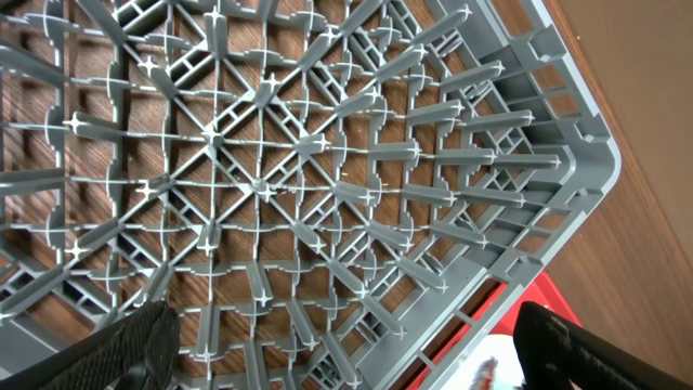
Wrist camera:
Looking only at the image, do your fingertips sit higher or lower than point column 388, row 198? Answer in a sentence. In the image, the fingertips appear lower than point column 388, row 198.
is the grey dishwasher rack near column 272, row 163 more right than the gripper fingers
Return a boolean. false
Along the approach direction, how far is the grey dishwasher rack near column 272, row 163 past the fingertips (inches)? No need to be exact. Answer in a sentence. The approach depth from the fingertips to the grey dishwasher rack near column 272, row 163 is about 9in.
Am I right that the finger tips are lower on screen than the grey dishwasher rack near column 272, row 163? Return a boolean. True.
